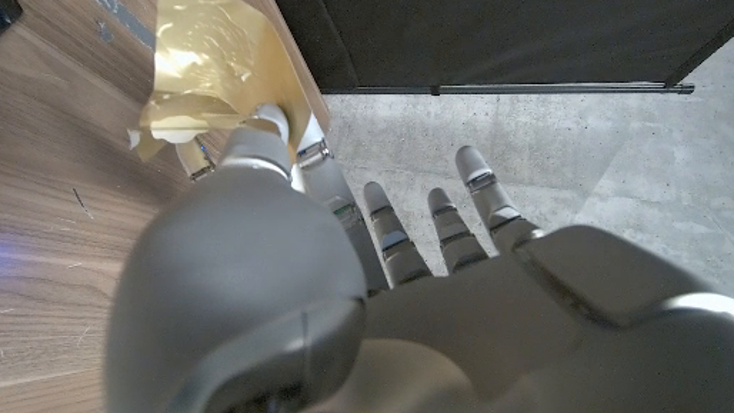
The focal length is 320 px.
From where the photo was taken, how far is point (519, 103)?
36.42 inches

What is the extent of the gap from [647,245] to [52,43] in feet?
3.69

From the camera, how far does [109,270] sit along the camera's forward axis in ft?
1.26

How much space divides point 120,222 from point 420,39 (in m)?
0.65

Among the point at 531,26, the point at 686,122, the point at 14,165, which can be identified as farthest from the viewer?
the point at 686,122

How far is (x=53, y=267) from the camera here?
32.7 cm

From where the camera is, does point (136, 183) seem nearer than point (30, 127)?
No

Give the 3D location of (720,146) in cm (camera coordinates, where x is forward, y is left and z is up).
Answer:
(79.9, -91.5, 14.3)

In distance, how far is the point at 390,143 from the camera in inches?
37.89

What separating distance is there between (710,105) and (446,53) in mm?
738

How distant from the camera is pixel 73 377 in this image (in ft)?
1.19

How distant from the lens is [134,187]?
40.1 cm

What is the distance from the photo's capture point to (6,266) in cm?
29.1

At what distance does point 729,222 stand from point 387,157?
86.2cm

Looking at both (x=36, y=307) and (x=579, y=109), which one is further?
(x=579, y=109)

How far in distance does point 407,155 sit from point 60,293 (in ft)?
2.56

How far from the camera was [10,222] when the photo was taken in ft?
0.95

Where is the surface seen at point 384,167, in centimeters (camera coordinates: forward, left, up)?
(94.7, -5.4, 10.7)

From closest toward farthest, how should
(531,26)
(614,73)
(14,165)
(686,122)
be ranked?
1. (14,165)
2. (531,26)
3. (614,73)
4. (686,122)

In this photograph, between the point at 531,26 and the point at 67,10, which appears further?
the point at 531,26

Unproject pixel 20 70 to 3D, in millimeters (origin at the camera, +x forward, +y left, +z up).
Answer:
(283, 302, 109)

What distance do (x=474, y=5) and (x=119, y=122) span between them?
0.61 metres

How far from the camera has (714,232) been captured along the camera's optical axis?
0.76 meters
